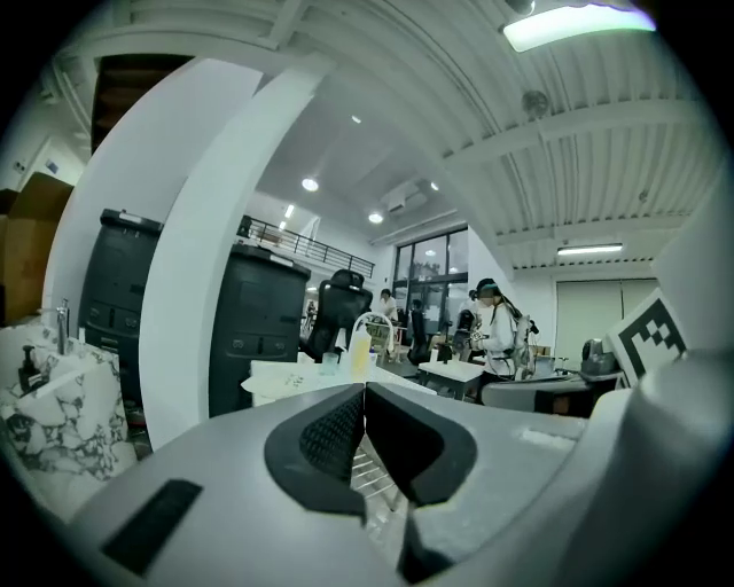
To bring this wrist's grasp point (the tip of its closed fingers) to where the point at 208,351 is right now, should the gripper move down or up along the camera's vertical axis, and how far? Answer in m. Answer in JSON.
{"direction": "down", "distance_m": 0.182}

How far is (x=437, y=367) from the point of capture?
131.6 cm

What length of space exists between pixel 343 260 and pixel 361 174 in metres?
3.352

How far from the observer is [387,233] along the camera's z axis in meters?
7.229

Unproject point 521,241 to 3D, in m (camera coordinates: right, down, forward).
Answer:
(2.723, -0.948, 2.386)

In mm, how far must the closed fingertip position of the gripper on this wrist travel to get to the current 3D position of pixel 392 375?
901

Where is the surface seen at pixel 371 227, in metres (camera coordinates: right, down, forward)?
(0.187, -2.838, 6.999)

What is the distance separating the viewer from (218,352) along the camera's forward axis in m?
0.647

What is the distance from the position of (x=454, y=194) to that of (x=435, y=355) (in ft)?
6.086

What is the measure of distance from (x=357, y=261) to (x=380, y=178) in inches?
139.49

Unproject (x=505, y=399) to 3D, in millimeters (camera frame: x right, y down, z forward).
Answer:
(135, 102, 127)

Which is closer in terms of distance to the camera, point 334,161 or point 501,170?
point 501,170

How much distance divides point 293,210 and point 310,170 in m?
1.722

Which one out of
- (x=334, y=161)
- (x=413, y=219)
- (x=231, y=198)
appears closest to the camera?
(x=231, y=198)

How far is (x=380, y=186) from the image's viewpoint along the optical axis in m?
4.816

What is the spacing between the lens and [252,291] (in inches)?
30.71

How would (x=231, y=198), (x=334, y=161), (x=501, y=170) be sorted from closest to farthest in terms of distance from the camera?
(x=231, y=198)
(x=501, y=170)
(x=334, y=161)

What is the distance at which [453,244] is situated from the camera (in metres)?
5.708

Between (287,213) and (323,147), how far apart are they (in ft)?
9.089

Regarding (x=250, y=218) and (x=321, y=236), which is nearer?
(x=250, y=218)

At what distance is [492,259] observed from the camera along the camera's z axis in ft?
14.264

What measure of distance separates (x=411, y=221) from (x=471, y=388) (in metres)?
6.342

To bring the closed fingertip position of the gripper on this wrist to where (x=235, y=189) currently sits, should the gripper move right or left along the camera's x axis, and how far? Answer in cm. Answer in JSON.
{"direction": "left", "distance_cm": 47.4}

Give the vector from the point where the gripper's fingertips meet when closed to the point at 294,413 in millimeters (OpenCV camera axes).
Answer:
(-40, -1, -45)

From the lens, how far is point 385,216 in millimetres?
6213

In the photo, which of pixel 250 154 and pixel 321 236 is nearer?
pixel 250 154

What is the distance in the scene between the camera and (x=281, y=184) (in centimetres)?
477.2
